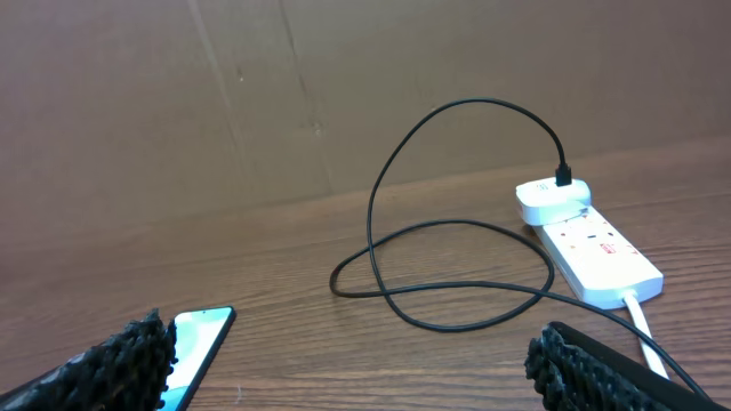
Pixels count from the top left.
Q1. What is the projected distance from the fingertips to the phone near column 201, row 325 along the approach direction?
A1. 9.2 inches or so.

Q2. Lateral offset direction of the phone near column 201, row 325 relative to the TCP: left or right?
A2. For the phone near column 201, row 325, it's left.

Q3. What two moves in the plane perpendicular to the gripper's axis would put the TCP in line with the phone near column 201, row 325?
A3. Shift 6.9 inches to the left and 8.4 inches down.

